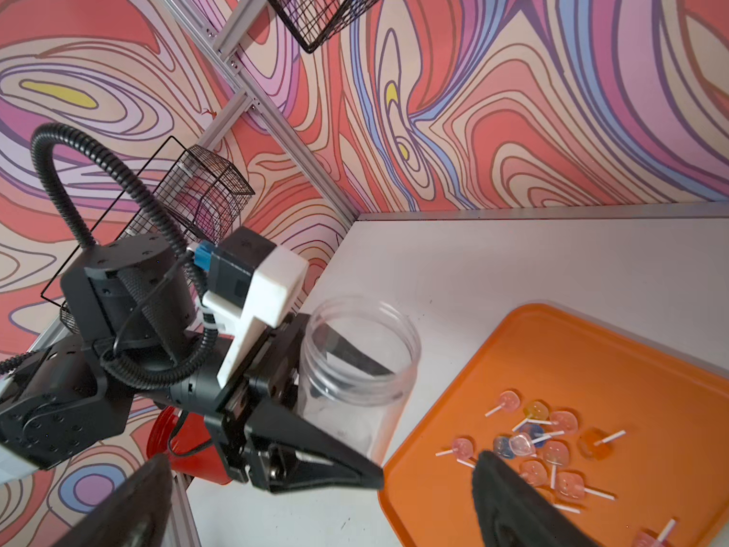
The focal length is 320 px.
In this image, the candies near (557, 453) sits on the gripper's right.
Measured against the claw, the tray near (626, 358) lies right.
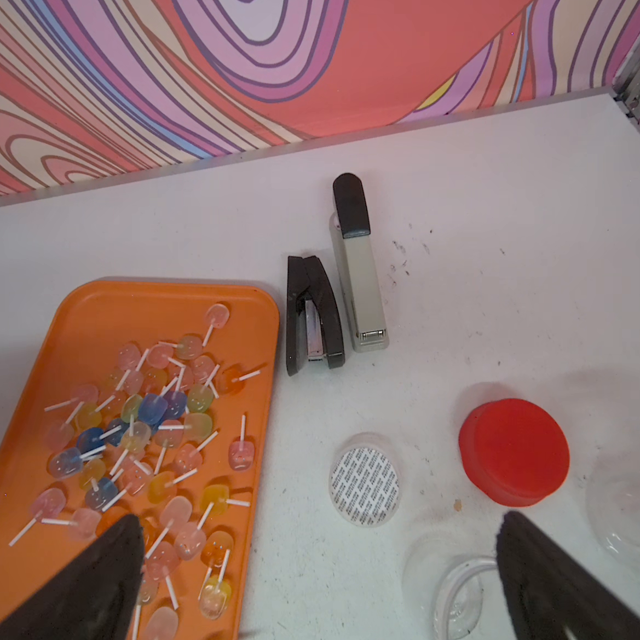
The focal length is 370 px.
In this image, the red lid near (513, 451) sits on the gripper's right.
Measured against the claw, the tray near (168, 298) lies left.
